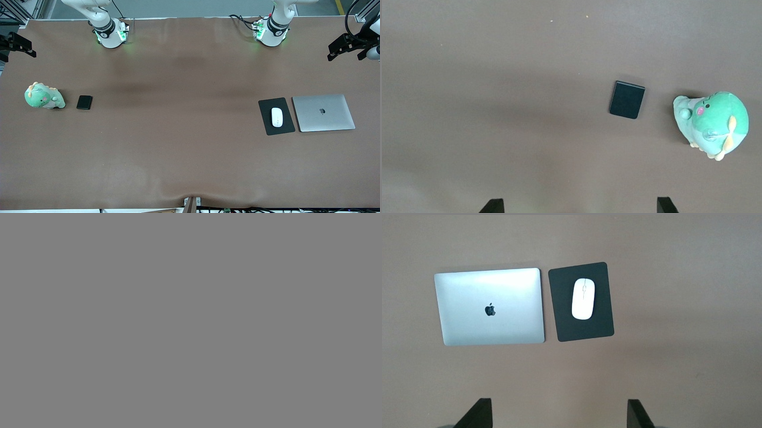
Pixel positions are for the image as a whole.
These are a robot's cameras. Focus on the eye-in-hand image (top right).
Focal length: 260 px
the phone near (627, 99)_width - 3 inches.
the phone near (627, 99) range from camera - 25 inches.
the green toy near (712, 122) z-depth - 19 inches.
